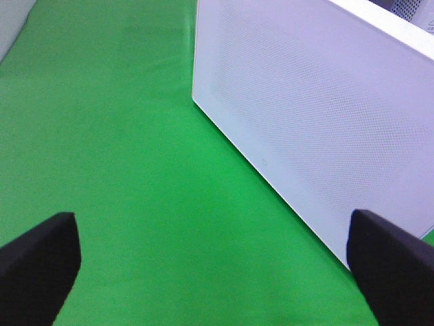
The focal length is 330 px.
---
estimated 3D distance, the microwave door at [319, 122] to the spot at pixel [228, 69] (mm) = 143
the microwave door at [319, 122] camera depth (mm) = 318
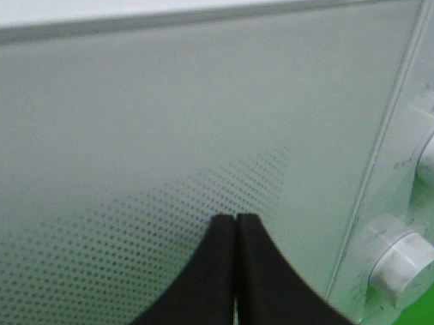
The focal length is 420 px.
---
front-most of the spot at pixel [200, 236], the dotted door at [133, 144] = dotted door at [133, 144]
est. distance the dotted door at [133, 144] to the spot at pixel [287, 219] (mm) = 74
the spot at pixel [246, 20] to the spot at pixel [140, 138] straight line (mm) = 37
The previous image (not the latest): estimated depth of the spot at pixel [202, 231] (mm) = 394
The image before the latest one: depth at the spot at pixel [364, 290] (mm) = 112
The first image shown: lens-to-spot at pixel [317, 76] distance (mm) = 298
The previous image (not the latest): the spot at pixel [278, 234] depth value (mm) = 401
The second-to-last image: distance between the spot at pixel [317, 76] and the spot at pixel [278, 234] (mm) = 196
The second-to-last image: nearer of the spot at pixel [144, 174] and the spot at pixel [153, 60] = spot at pixel [144, 174]
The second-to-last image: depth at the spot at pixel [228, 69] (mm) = 410
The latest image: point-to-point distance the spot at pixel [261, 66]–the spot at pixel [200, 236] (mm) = 53
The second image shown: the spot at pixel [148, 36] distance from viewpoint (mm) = 85
